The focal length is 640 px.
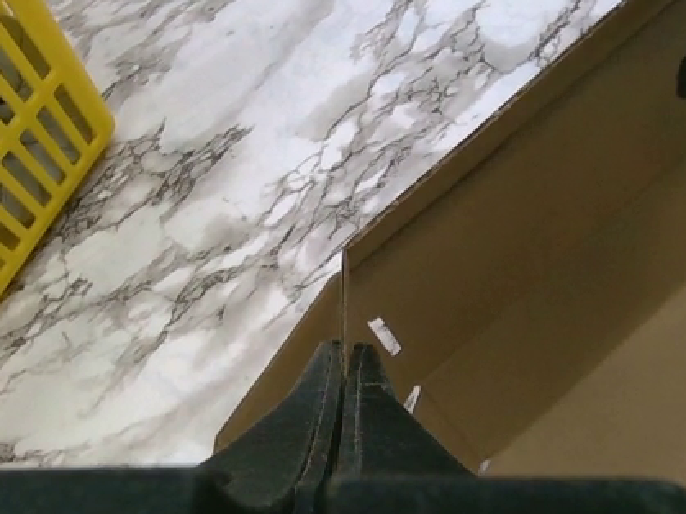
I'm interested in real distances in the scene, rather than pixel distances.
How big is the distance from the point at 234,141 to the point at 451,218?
216 millimetres

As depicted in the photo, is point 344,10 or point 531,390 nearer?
point 531,390

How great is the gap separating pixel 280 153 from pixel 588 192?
19.4cm

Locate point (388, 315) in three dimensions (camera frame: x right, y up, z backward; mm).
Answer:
(14, -17, -190)

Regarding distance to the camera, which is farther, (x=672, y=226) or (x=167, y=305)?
(x=167, y=305)

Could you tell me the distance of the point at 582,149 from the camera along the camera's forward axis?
0.195 metres

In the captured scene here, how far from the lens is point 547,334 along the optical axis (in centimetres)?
23.6

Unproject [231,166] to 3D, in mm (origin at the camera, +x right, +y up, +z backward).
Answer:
(-62, 50, -363)

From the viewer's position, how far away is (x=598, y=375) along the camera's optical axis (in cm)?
25.3

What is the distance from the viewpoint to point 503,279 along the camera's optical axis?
0.210m

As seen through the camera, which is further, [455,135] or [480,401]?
[455,135]

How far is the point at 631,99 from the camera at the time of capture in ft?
0.632

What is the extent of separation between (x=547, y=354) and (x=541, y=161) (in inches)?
3.39

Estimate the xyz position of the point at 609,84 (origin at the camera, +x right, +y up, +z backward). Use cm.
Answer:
(7.8, 5.1, -18.5)

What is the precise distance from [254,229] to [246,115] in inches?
3.09

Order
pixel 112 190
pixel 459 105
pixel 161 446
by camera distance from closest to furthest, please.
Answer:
pixel 161 446, pixel 459 105, pixel 112 190

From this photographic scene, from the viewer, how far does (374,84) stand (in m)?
0.367

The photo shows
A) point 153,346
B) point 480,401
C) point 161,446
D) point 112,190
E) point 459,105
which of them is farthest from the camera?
point 112,190

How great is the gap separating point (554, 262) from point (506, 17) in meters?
0.206

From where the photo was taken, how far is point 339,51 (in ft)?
1.262

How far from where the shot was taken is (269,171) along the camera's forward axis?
35.5 cm

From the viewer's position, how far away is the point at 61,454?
30.6 cm

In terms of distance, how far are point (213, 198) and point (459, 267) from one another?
19.5 cm
